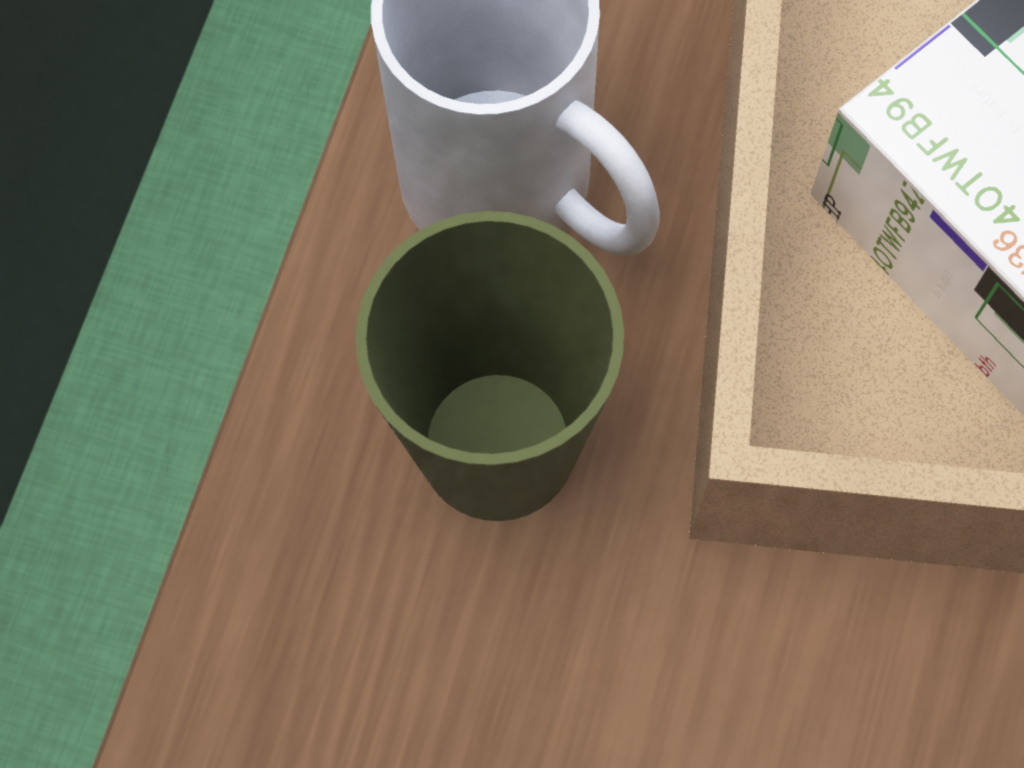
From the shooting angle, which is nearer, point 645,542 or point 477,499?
point 477,499

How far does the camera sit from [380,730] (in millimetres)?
593

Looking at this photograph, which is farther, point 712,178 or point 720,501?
point 712,178

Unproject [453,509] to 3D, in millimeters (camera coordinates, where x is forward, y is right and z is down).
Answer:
(615, -19, 41)

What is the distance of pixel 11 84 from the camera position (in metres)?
1.146

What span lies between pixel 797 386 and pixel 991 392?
6.4cm

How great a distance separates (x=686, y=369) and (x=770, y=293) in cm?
3.9

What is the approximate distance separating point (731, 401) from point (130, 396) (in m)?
0.898

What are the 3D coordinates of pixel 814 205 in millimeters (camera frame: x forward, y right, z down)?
(644, 103, -61)

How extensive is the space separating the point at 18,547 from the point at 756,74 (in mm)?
900

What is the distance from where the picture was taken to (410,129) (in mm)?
565

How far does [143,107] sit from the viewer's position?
1.389 meters

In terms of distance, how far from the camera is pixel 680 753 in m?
0.590

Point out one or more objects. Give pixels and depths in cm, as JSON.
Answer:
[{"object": "cup", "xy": [491, 357], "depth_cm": 61.2}]

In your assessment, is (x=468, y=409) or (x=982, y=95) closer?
(x=982, y=95)

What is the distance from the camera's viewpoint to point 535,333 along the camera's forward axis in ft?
1.932

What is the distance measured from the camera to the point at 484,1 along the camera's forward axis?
598 millimetres

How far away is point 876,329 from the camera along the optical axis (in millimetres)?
629
